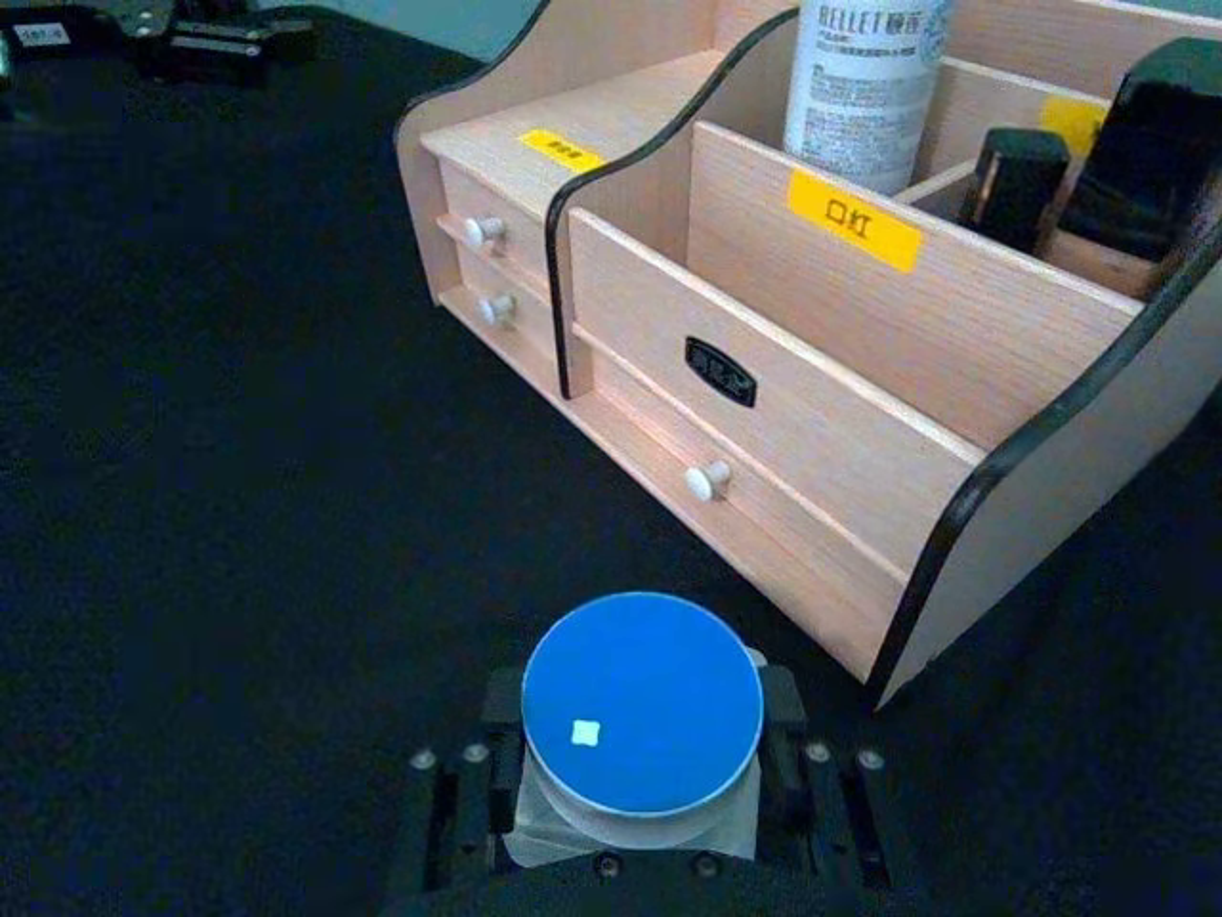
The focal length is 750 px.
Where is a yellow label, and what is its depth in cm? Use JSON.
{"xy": [854, 220], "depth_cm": 23.0}
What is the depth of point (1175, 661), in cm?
22.3
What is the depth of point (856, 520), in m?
0.205
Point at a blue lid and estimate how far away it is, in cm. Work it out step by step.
Location: (642, 696)
Opposite edges: (524, 705), (762, 705)
Apparent span = 762 - 524 = 238 px
Actual span ≈ 4.5 cm
Distance = focal length * actual span / apparent span = 750 * 4.5 / 238 = 14.2 cm
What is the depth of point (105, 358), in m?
0.362
